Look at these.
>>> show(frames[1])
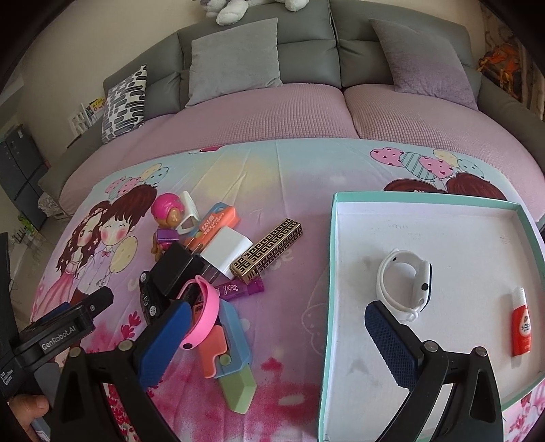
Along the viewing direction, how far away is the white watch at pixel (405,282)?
162 millimetres from the camera.

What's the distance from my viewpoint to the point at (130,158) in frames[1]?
Close to 520 millimetres.

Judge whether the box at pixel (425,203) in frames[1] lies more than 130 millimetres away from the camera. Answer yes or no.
yes

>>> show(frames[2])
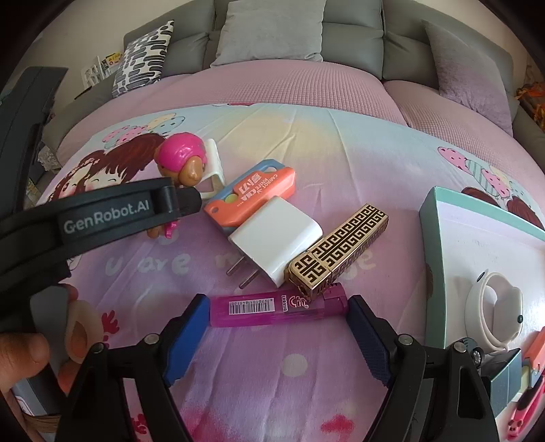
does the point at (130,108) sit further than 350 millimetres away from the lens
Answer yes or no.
yes

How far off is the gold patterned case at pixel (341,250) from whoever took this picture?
That's 115 millimetres.

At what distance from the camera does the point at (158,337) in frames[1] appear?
72 millimetres.

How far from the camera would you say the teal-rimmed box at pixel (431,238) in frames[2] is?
Roughly 114 millimetres from the viewpoint.

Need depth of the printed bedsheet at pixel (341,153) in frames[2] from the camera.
Close to 188 millimetres.

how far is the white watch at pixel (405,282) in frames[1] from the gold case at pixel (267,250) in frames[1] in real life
Roughly 132 millimetres.

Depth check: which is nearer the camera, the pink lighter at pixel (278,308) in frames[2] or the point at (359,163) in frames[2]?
The nearer one is the pink lighter at pixel (278,308) in frames[2].

